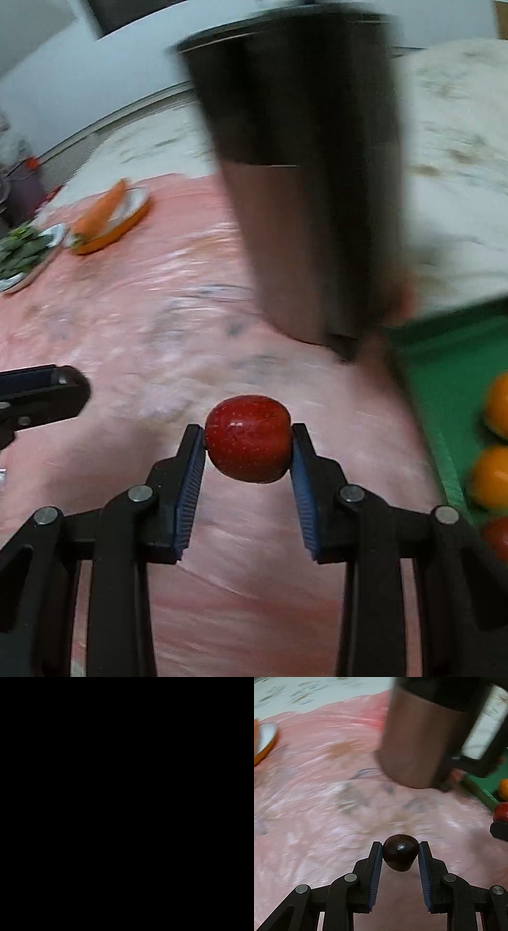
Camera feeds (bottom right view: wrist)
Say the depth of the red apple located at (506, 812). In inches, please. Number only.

4.9

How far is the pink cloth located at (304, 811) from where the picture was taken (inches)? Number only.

9.0

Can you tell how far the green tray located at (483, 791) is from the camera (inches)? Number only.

9.2

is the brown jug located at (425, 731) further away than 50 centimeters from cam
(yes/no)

no

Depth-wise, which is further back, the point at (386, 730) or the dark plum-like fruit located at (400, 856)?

point at (386, 730)

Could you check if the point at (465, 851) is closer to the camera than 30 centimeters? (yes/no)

yes

